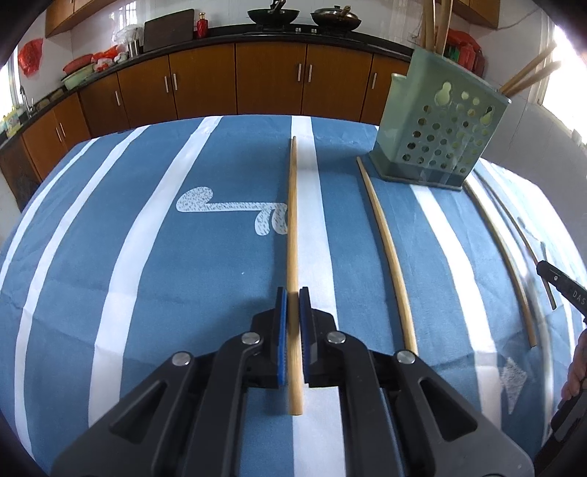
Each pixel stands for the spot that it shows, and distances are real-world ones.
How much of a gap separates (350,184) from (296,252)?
0.101 m

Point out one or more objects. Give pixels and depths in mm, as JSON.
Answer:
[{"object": "green perforated holder", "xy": [440, 136], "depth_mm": 176}, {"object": "wooden chopstick", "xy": [292, 220], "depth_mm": 171}]

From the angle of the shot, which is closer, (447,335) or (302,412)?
(302,412)

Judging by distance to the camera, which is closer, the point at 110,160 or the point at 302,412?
the point at 302,412

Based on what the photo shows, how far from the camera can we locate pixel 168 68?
0.857 m

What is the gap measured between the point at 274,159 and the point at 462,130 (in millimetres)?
209

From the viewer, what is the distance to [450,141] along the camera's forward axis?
0.179 m

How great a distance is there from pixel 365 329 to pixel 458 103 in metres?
0.217

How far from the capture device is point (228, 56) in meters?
0.889

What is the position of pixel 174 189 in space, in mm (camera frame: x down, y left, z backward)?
(-49, 115, -193)

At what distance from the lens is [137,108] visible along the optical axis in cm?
100.2

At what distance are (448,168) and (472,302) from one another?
0.156 m

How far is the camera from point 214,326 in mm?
122

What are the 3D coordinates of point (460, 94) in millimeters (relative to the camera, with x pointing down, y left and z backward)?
(-135, -157, -132)

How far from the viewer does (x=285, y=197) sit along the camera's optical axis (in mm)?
194

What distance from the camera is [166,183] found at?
198 mm

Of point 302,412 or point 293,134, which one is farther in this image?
point 293,134

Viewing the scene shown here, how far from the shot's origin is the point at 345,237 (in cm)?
17.0
